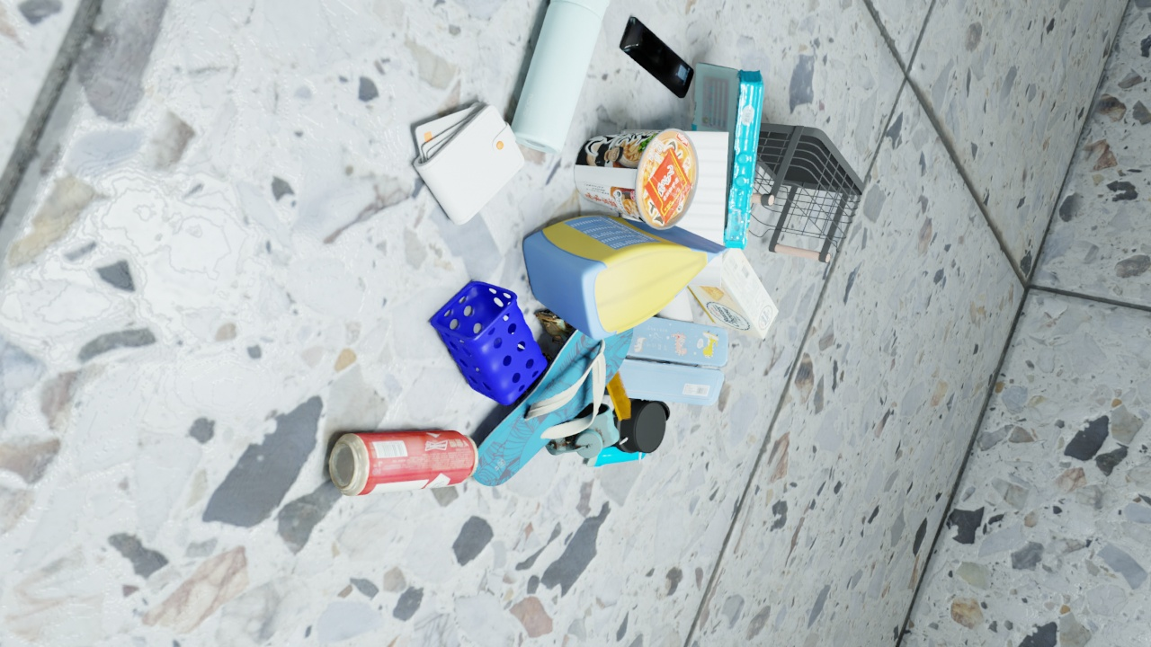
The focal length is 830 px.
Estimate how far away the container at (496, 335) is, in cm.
97.4
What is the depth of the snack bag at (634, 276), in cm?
102.4
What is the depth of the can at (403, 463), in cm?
93.5
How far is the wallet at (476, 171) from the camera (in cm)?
91.0
